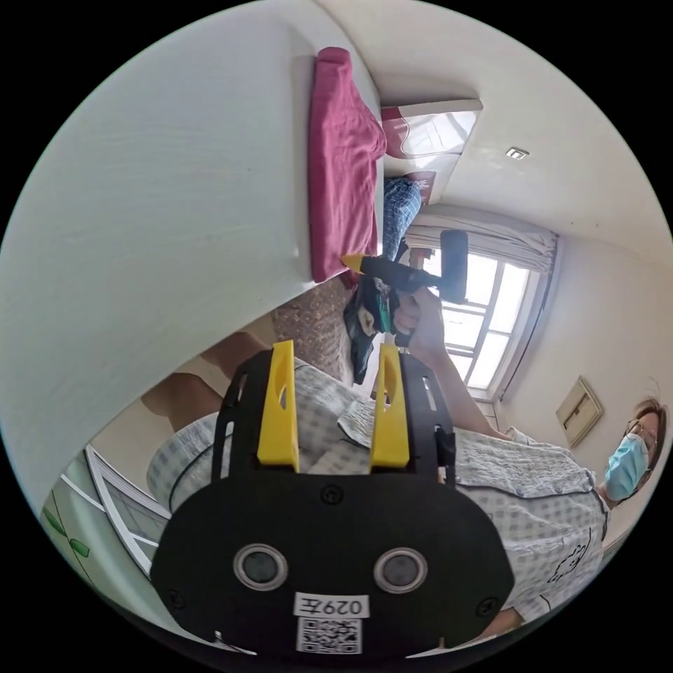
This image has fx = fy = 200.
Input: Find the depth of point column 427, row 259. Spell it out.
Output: Three hundred nine centimetres
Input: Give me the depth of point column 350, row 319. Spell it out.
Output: One hundred twenty-four centimetres
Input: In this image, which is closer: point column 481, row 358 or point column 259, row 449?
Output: Point column 259, row 449
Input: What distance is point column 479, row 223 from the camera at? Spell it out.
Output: Two hundred sixteen centimetres
